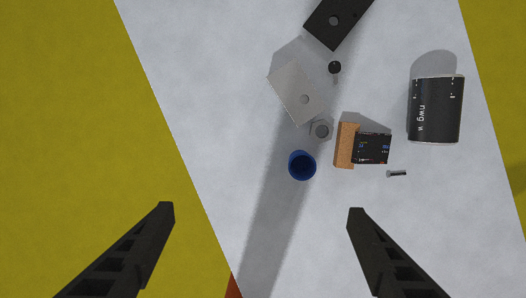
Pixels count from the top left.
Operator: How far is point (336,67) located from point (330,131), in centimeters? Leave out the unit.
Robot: 11.3
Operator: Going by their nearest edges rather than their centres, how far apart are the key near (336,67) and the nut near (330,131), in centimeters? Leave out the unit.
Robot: 6.3
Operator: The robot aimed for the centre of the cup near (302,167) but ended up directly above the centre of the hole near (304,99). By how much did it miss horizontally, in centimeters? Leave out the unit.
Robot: 11.0
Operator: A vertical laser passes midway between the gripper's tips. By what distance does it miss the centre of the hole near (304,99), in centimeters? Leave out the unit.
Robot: 8.4
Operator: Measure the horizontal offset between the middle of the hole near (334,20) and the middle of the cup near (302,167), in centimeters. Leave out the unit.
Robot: 24.9
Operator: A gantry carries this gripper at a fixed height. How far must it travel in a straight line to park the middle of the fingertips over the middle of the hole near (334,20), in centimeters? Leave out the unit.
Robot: 22.5
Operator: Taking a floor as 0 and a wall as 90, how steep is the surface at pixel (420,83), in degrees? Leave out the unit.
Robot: 65
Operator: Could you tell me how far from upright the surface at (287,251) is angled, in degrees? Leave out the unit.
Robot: 90
